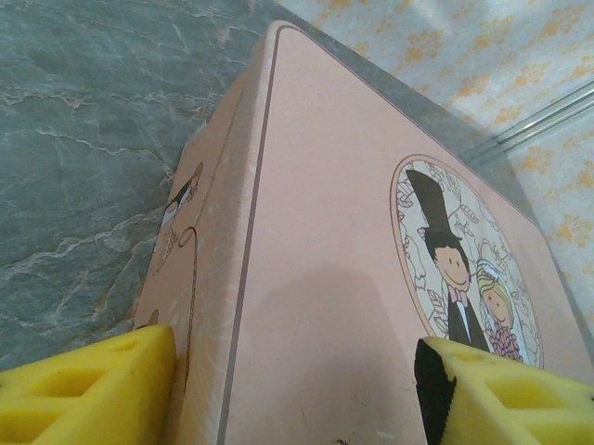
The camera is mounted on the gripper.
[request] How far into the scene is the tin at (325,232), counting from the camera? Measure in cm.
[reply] 10.4 cm
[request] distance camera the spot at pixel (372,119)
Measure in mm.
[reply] 149 mm
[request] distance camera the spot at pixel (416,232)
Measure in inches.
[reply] 5.4 in
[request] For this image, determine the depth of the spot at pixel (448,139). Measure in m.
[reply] 0.489 m
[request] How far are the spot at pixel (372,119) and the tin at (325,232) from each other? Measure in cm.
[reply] 6.8 cm
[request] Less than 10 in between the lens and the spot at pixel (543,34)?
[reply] no
